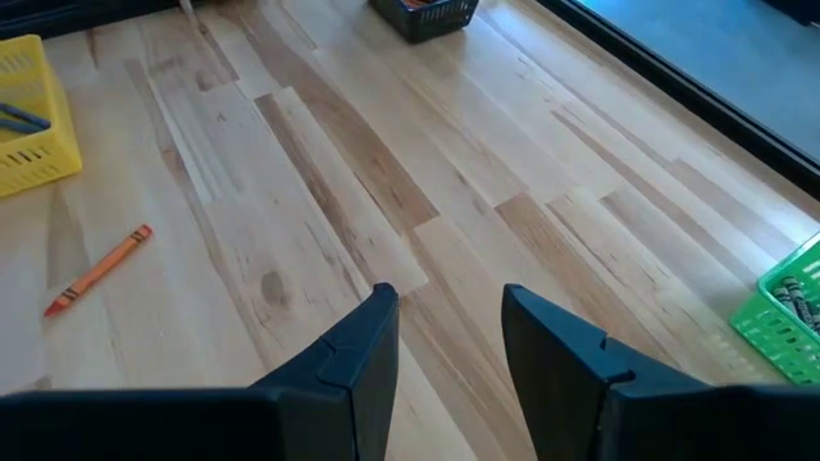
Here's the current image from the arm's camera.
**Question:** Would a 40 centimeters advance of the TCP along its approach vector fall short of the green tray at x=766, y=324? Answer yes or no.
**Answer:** no

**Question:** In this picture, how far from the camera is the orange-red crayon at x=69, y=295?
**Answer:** ~31.3 centimeters

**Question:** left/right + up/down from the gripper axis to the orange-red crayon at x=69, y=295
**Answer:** left 27.7 centimeters, down 10.0 centimeters

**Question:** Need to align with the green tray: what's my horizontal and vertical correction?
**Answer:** right 23.6 centimeters, down 10.9 centimeters

